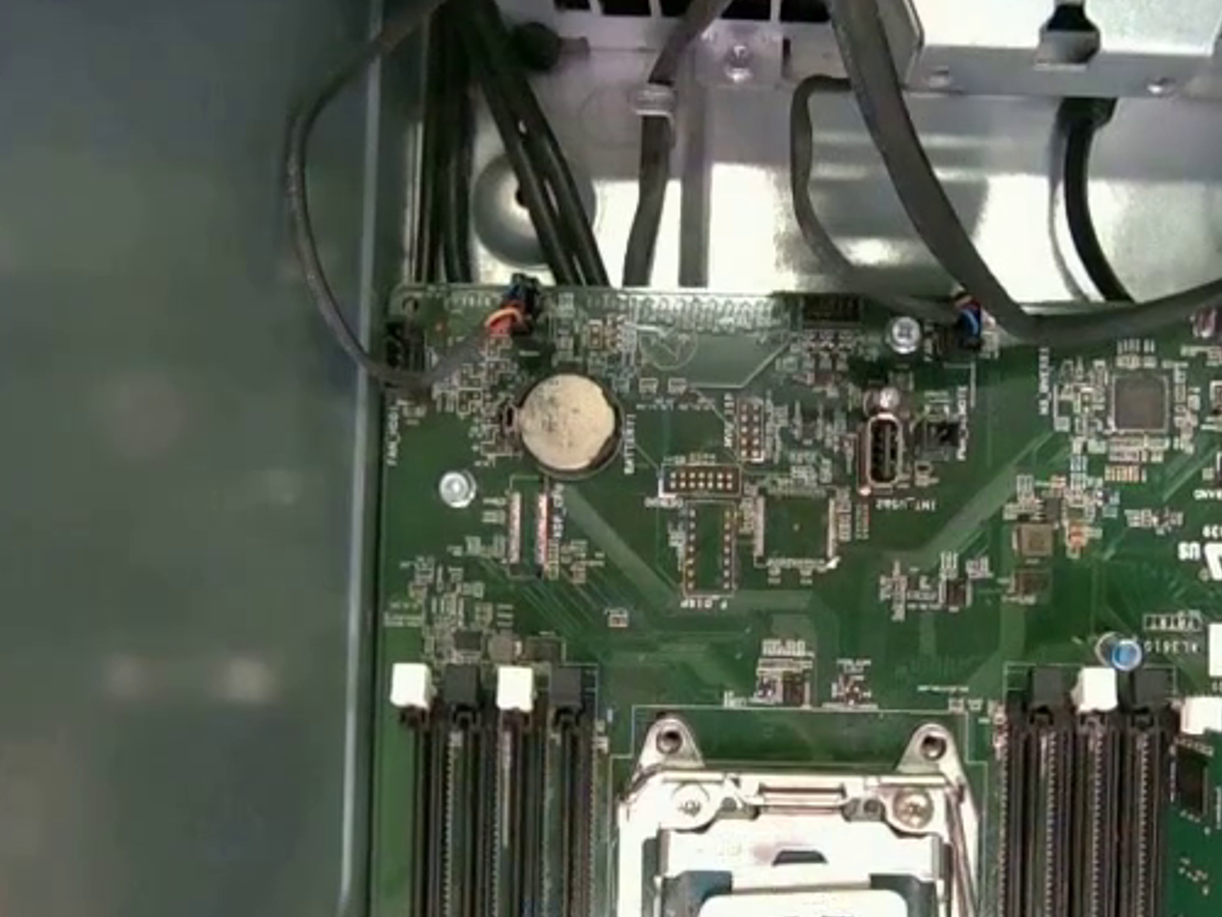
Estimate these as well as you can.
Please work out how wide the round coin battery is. 2.1 cm.
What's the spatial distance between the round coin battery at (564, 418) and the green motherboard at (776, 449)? 4.5 cm.
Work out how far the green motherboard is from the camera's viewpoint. 20.9 cm.
